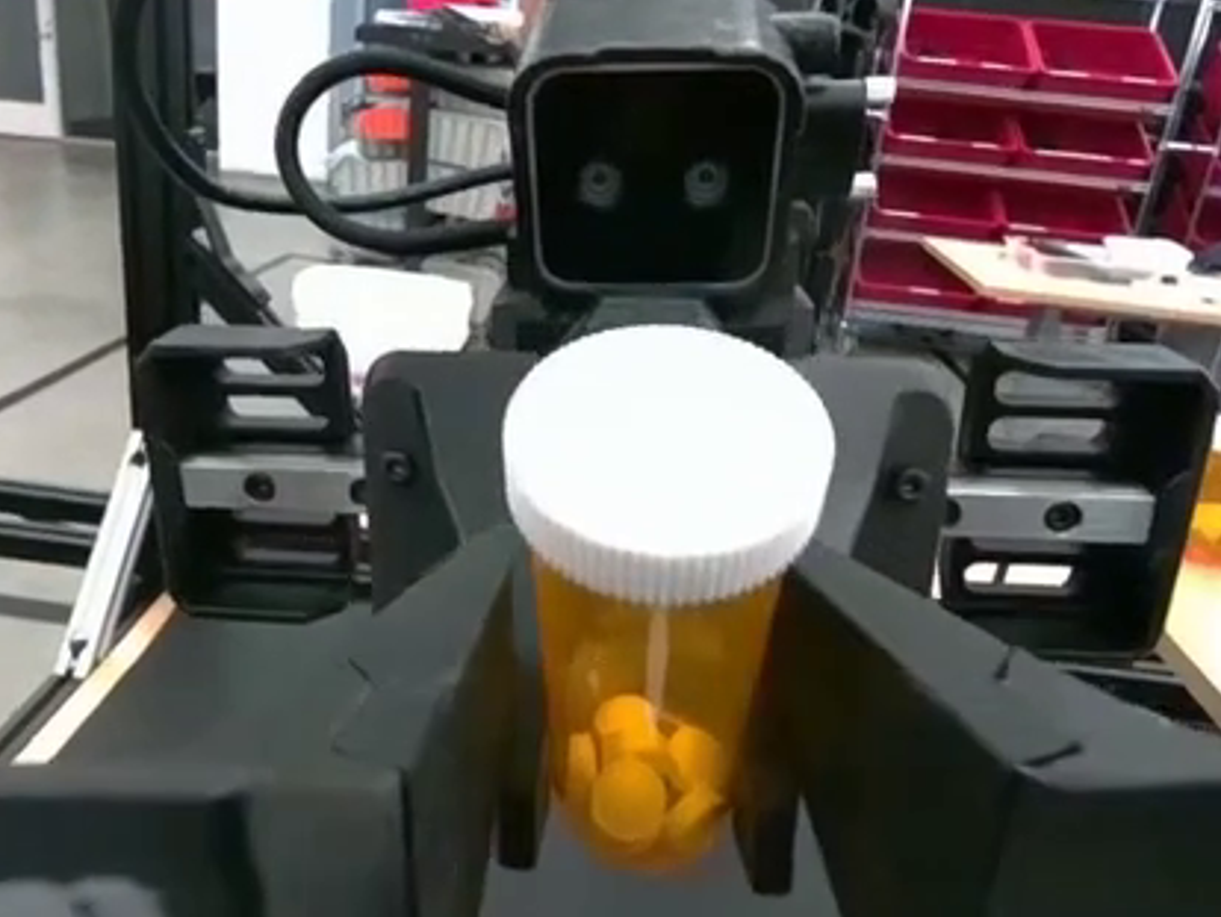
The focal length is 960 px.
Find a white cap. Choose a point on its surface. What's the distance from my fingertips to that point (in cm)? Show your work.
Where the fingertips would meet: at (634, 564), depth ≈ 10.9 cm
White cap: at (670, 443), depth ≈ 8.3 cm
Ahead = object depth - fingertip depth = 8.3 - 10.9 = -2.6 cm
Right of the fingertips ≈ 0.1 cm
Down from the fingertips ≈ -1.5 cm
Total distance = √(ahead² + right² + down²) = √((-2.6)² + 0.1² + (-1.5)²) = 3.0 cm
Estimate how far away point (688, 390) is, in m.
0.087
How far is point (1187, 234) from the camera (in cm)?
383.5
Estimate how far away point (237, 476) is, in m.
0.179
